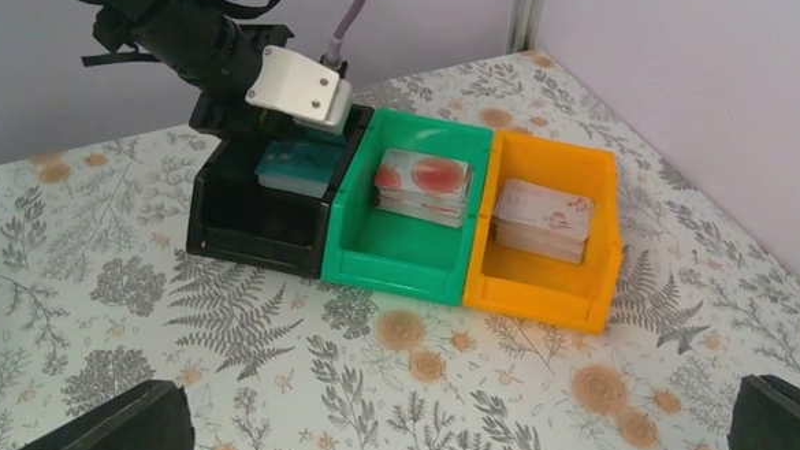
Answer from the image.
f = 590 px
Question: Is 20 cm forward too short, in the sense that the gripper's fingertips would stop short of the orange tray located at (517, 289)?
Answer: Yes.

Question: is the gripper left of the orange tray located at (517, 289)?
Answer: Yes.

Question: To line up with the green tray located at (409, 271), should the gripper slide right or left?
Answer: left

